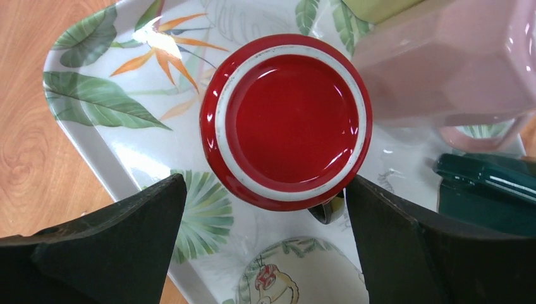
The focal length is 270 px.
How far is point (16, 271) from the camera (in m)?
0.052
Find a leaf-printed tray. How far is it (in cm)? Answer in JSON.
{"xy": [134, 59], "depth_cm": 18.3}
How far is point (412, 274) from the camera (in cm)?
7.9
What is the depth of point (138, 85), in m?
0.185
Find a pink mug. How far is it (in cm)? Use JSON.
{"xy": [444, 59], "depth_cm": 13.3}
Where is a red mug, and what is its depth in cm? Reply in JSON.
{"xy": [285, 116], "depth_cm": 12.3}
